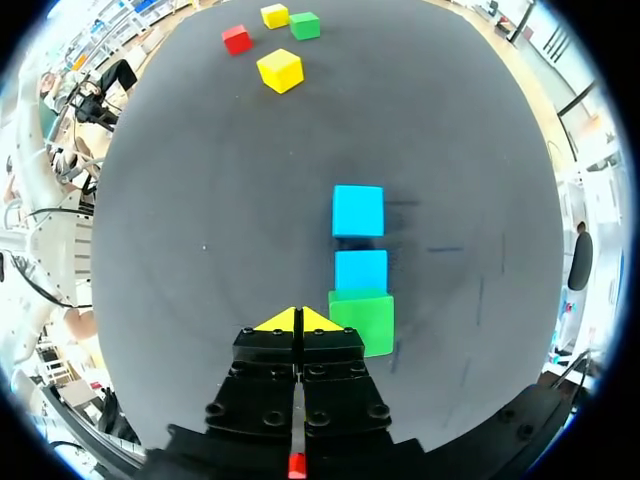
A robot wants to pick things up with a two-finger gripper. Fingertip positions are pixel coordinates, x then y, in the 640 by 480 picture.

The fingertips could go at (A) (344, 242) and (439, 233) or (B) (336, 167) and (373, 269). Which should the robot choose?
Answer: B

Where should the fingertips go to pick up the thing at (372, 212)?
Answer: [[318, 216], [389, 217]]

